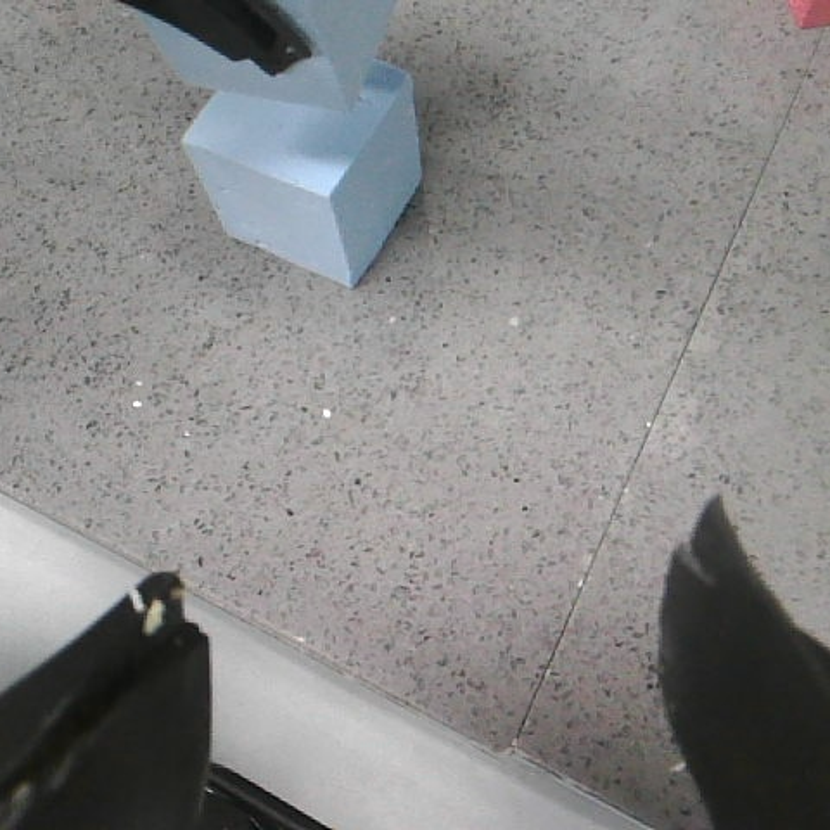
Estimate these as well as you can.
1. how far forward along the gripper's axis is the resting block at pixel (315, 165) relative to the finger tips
~20.2 cm
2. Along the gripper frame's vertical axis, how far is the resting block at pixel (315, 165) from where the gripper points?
4.2 cm up
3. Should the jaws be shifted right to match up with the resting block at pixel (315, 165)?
no
